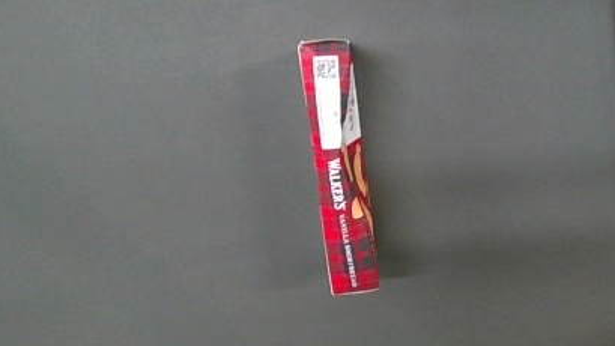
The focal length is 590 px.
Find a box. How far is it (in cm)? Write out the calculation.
Location: (342, 166)
Edge pixels: (323, 40), (355, 294)
Apparent span = sqrt((355 - 323)^2 + (294 - 40)^2) = 256 px
True span ≈ 21.1 cm
Depth = focal length * true span / apparent span = 590 * 21.1 / 256 = 48.6 cm
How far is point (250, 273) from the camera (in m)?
0.60
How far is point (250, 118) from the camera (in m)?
0.57
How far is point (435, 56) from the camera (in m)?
0.55
